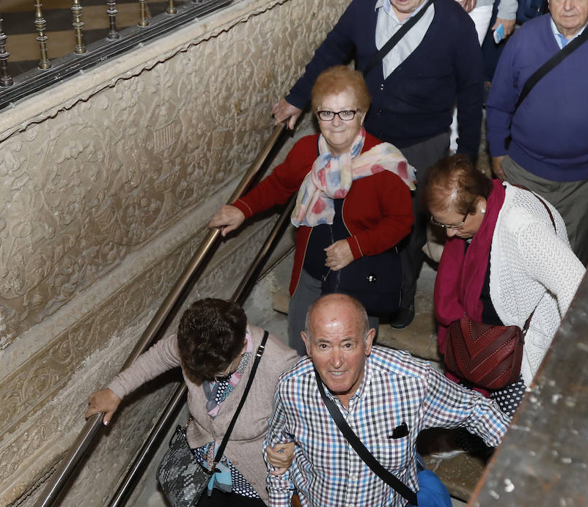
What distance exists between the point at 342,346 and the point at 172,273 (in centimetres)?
201

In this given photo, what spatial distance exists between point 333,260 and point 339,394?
0.82 m

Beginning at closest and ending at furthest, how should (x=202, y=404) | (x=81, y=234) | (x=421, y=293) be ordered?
(x=202, y=404) → (x=81, y=234) → (x=421, y=293)

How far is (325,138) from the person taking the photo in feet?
10.3

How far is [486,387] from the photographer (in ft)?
8.93

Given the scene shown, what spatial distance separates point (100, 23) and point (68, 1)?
0.48 metres

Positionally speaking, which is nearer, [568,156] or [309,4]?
[568,156]

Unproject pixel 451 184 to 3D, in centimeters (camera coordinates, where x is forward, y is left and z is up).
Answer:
(252, -44, 19)

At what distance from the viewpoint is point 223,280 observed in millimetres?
4770

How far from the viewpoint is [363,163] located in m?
3.14

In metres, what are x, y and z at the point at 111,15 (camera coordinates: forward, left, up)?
(3.36, 0.68, 0.89)

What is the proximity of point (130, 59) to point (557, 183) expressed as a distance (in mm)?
1664

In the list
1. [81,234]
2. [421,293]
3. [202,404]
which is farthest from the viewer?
[421,293]

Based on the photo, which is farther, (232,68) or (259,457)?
(232,68)

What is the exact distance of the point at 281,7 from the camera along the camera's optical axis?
4.32 metres

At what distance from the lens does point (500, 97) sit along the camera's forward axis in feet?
10.8

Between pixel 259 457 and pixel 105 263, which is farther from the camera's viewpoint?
pixel 105 263

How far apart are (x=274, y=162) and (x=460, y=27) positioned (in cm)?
170

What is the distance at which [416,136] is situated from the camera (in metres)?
3.57

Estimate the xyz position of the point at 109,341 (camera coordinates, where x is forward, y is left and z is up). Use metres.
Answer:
(3.90, 0.79, -0.38)

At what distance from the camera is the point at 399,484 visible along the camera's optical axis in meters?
2.53

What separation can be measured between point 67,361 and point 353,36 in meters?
1.74

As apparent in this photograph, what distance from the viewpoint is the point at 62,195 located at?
3325 millimetres
